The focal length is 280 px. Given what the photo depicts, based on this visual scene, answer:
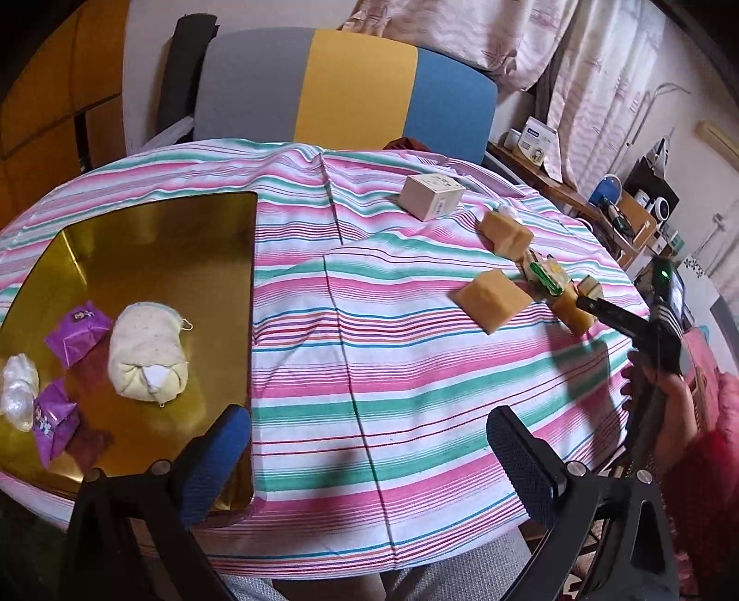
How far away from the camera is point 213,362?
7.49 inches

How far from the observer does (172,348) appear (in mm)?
147

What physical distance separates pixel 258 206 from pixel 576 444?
447 mm

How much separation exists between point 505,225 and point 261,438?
0.404 metres

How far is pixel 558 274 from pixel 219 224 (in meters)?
0.437

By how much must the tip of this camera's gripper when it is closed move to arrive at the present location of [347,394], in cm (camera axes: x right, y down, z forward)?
(-1.4, 1.5, 6.4)

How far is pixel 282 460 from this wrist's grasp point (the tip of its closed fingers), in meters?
0.077

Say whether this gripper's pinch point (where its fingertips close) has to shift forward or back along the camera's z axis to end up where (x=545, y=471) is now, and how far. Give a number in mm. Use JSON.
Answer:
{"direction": "back", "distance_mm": 67}

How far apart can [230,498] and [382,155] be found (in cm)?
54.3

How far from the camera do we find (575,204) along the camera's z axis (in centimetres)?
95.3

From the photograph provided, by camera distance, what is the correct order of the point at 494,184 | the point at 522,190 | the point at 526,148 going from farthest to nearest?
the point at 526,148 > the point at 522,190 > the point at 494,184

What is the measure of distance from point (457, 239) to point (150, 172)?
53.7cm

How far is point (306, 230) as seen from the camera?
0.990ft

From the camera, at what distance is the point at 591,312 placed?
0.889ft

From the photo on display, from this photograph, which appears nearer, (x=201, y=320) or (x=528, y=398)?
(x=201, y=320)

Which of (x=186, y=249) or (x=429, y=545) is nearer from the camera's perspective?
(x=429, y=545)

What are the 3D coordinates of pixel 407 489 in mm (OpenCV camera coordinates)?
(26, 109, 162)

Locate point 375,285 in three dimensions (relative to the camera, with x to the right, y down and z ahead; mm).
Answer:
(8, -35, 270)

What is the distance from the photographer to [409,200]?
1.236ft

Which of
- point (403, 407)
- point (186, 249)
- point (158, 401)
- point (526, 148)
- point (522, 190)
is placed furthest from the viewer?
point (526, 148)

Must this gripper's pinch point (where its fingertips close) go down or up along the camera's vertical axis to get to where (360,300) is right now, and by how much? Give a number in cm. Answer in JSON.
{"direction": "up", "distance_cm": 5.4}

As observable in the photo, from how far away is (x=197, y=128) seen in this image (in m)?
0.686

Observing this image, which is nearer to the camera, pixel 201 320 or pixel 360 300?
pixel 201 320

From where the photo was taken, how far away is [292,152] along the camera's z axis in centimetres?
41.1

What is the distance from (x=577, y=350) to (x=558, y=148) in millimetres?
1344

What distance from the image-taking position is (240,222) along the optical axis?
10.73 inches

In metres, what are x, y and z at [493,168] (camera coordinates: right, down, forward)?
(0.508, -0.622, 0.943)
